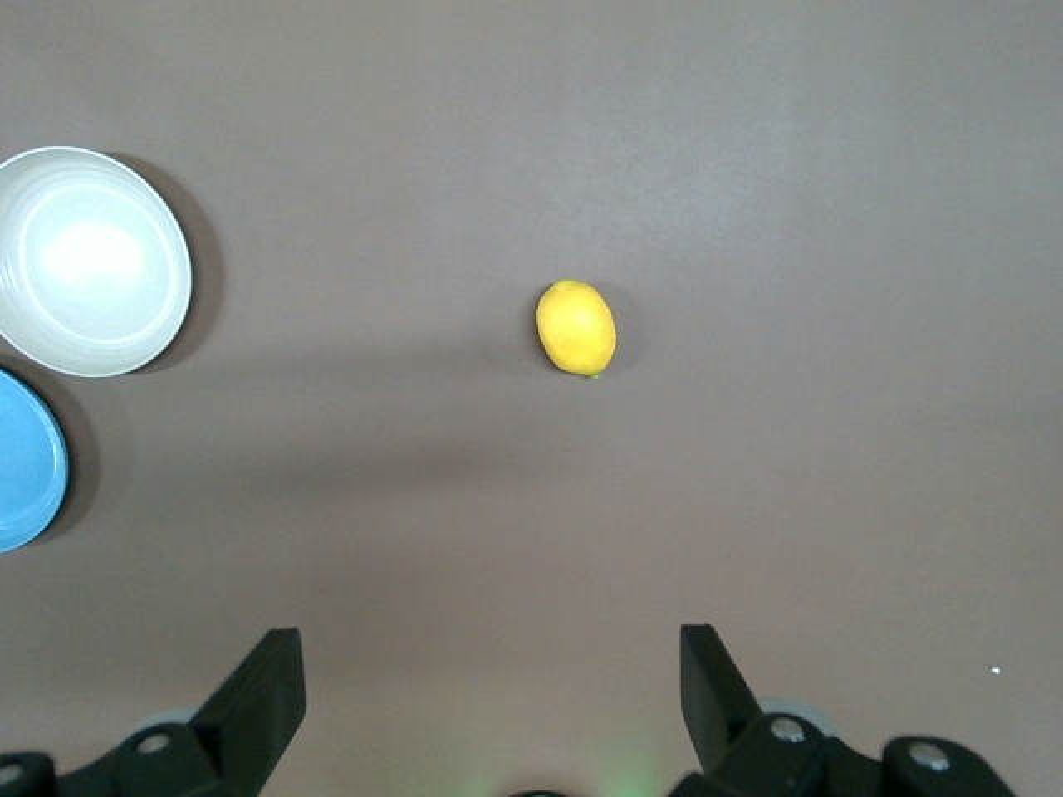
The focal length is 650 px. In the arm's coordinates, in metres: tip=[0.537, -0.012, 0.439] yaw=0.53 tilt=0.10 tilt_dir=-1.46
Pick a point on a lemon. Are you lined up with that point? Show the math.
Lemon: at (575, 327)
Going straight down, the gripper lands at: (538, 367)
Error right in the picture ≈ 0.032 m
Error up in the picture ≈ 0.043 m
Picture right, in the arm's axes = (cos(yaw), sin(yaw)) = (cos(0.53), sin(0.53)) = (0.863, 0.506)
Picture up, in the arm's axes = (-sin(yaw), cos(yaw)) = (-0.506, 0.863)
Move = error right × picture right + error up × picture up = 0.032 × (0.863, 0.506) + 0.043 × (-0.506, 0.863) = (0.006, 0.053) m
Target = tip + move = (0.537, -0.012) + (0.006, 0.053) = (0.543, 0.041) m
Distance to move = √(0.006² + 0.053²) = 0.053 m
Lined up (within 0.02 m)? 0.053 ≥ 0.02, so no
